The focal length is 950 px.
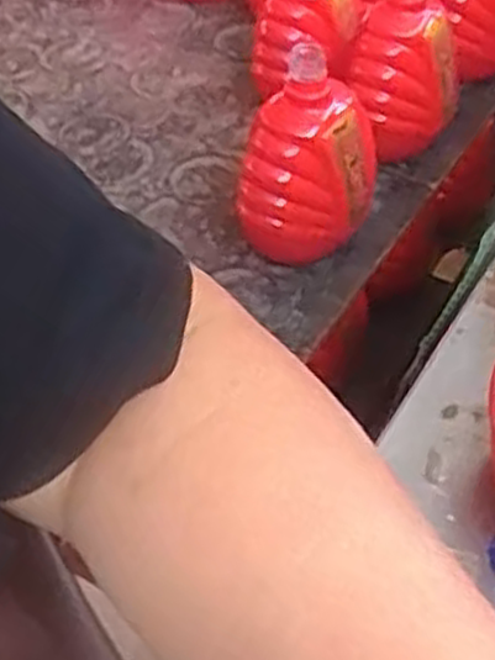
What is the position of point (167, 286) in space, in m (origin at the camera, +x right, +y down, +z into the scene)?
(-0.024, -0.014, 0.297)

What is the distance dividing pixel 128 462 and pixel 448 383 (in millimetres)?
237

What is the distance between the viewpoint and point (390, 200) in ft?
2.79

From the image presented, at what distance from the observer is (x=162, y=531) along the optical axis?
26.2 cm

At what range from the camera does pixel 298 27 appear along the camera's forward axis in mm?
825

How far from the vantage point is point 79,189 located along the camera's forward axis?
0.953ft

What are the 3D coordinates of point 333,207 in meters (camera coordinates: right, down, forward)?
(0.068, -0.095, 0.730)

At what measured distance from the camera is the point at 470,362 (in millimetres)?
477

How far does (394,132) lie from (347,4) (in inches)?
5.22

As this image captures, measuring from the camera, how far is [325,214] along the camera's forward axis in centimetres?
72.8

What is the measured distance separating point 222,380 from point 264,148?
46.0cm

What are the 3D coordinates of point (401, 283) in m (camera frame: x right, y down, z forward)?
(0.156, -0.048, 0.941)

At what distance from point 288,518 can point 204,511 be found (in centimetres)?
2.4

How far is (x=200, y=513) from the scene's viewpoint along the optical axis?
9.93 inches

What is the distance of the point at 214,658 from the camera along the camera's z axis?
0.25 meters

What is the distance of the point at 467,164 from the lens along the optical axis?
3.442ft
